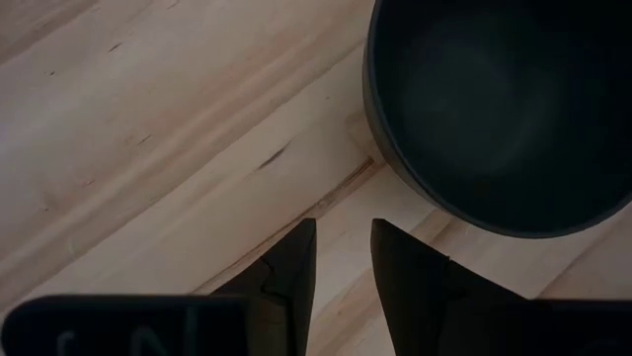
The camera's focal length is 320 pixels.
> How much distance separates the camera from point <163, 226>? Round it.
It's 0.18 meters away.
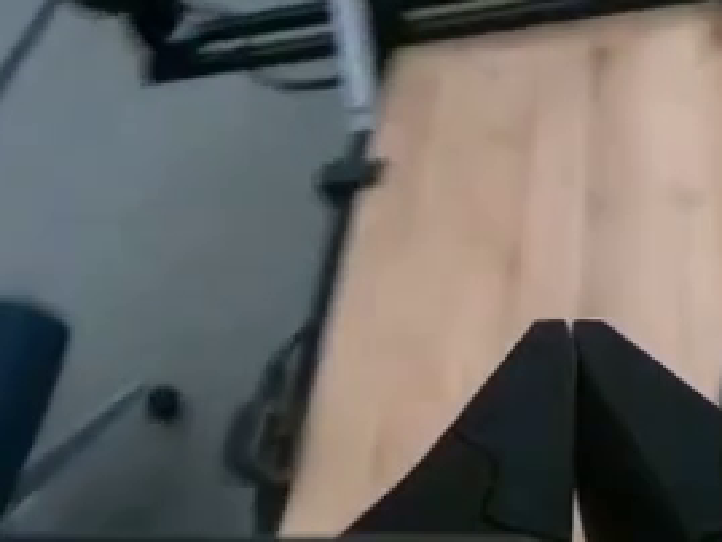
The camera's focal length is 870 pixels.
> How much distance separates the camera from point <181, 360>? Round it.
It's 1.99 meters away.
